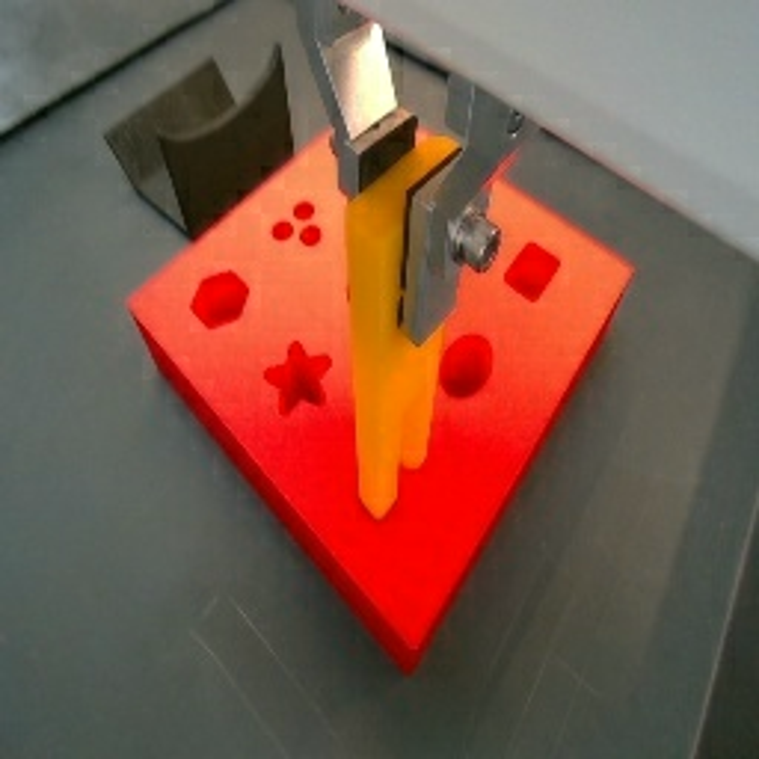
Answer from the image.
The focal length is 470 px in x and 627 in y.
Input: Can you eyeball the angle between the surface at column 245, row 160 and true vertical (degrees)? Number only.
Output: 0
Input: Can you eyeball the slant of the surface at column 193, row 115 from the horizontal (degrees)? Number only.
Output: 54
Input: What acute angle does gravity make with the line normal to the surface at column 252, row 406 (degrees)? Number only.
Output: 2
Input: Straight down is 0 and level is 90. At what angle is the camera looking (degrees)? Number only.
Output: 35
